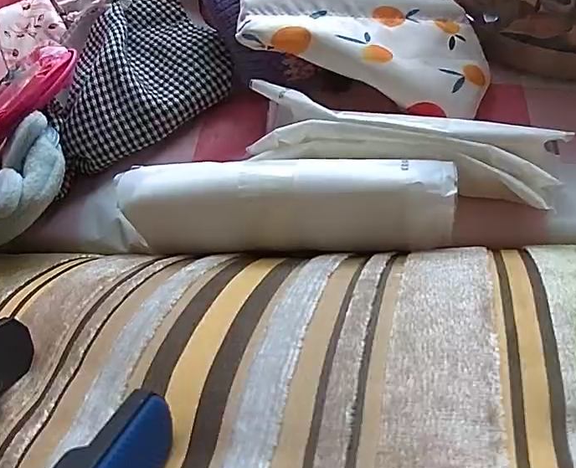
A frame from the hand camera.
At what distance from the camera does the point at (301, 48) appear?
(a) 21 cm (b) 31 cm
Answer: a
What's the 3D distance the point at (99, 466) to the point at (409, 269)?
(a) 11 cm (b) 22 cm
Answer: a
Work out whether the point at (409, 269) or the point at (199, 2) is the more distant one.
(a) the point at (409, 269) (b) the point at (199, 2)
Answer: b
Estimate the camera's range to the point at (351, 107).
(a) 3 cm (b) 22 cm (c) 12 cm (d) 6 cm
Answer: b
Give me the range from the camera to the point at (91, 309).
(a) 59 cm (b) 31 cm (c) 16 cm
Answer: c
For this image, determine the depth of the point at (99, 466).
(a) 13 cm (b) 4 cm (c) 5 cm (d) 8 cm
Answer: d
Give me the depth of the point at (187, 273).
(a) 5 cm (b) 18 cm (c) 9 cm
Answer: b
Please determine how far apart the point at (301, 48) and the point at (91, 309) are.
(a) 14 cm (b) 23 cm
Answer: a
